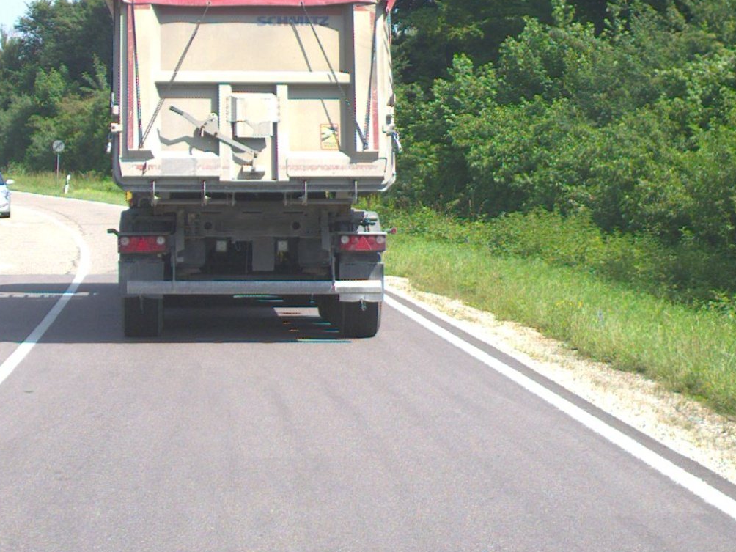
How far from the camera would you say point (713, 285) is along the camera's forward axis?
3326 cm

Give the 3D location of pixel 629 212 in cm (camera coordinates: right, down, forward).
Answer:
(457, -109, 4398)

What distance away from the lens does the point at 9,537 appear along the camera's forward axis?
1056cm

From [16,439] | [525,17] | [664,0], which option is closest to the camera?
[16,439]

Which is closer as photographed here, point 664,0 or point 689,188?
point 689,188

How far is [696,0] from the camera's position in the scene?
6182 cm

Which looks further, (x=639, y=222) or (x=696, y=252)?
(x=639, y=222)

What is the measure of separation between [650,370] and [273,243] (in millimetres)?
3818

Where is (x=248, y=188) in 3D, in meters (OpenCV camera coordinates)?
(-1.04, -0.76, 21.79)

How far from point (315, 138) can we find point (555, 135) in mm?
31037

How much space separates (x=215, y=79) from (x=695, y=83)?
23.4 metres

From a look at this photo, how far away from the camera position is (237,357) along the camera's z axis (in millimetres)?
20997

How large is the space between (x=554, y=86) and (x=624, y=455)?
46229mm

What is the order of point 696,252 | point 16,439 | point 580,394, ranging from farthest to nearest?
point 696,252 > point 580,394 > point 16,439

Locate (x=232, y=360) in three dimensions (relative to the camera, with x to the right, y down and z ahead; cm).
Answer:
(-110, 68, 2041)

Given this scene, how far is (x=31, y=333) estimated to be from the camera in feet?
78.7

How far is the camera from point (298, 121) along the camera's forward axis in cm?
2191

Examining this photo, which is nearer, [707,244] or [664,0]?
[707,244]

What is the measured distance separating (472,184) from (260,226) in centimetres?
4011

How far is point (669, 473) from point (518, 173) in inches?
1543

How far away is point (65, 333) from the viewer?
951 inches

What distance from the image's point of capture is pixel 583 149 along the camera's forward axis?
4962cm

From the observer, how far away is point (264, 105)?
863 inches
